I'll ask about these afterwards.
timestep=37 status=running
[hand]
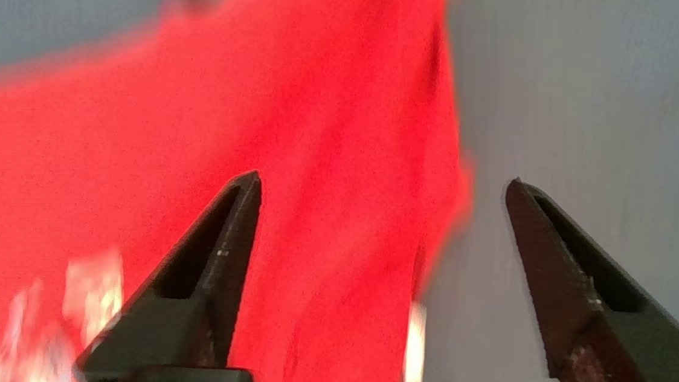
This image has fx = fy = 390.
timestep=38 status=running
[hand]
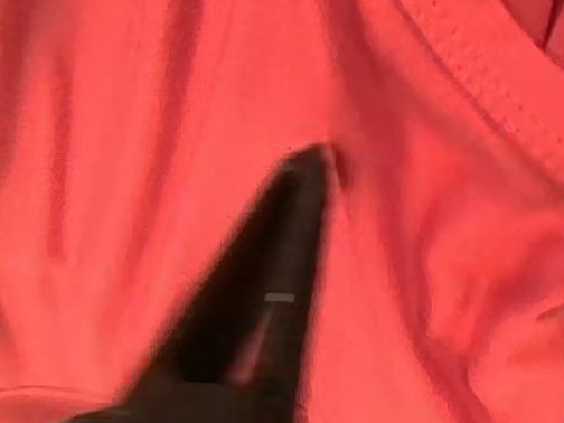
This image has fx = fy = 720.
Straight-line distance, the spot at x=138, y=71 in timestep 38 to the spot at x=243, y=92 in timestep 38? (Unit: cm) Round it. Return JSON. {"value_cm": 2}
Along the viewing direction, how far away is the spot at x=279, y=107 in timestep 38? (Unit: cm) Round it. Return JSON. {"value_cm": 14}
